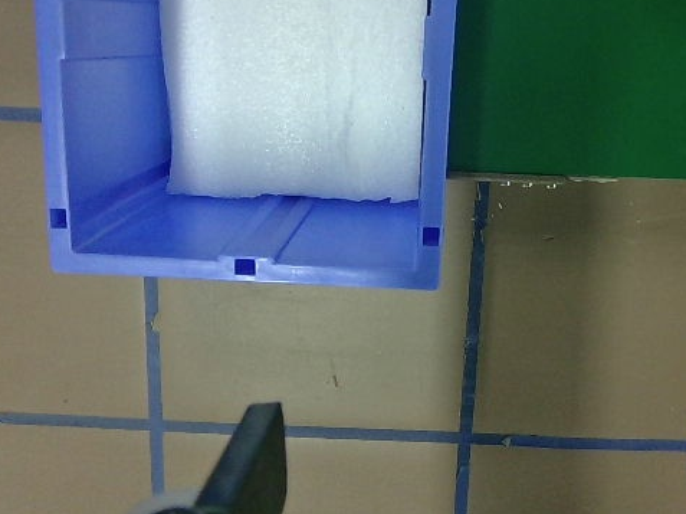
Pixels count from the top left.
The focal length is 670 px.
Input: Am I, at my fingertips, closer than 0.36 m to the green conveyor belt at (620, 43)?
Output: Yes.
